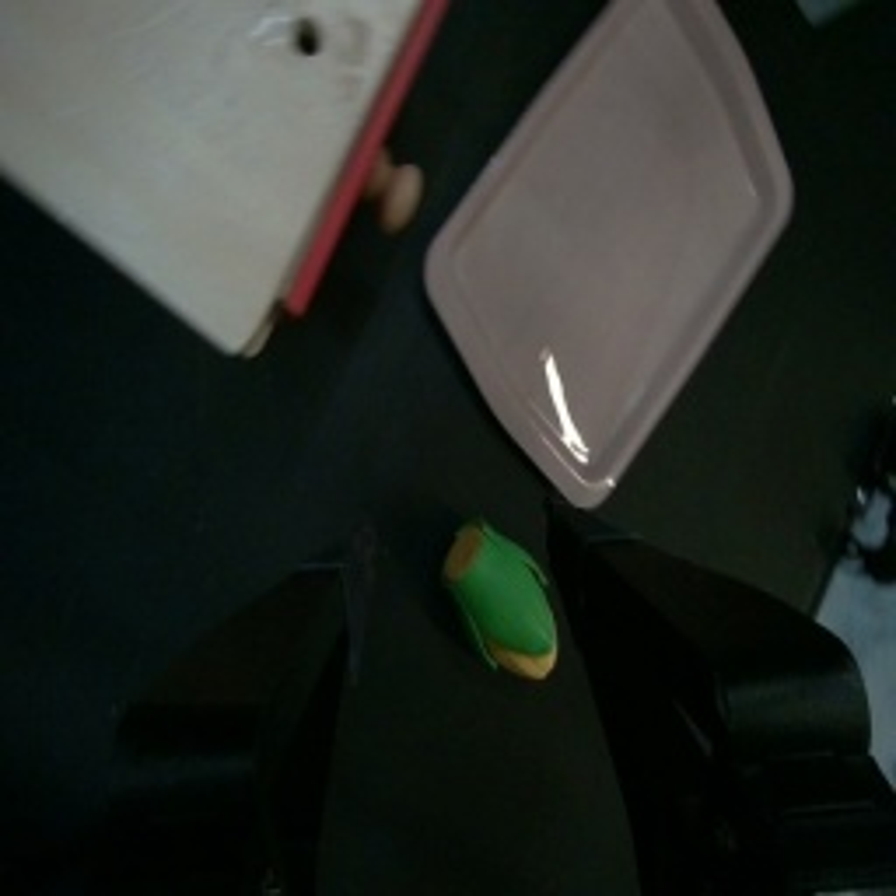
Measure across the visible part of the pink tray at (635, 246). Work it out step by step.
Physical span ~ 16.0 cm
Edge pixels: (496, 154), (728, 311)
Span in pixels = sqrt((728 - 496)**2 + (311 - 154)**2) = 280 px
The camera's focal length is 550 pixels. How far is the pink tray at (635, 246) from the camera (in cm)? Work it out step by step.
Distance = focal length * physical span / span in pixels = 550 * 16.0 / 280 = 31.4 cm
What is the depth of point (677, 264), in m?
0.31
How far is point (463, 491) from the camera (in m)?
0.29
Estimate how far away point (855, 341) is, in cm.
36.4
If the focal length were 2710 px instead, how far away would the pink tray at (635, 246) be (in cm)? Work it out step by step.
Distance = focal length * physical span / span in pixels = 2710 * 16.0 / 280 = 154.9 cm
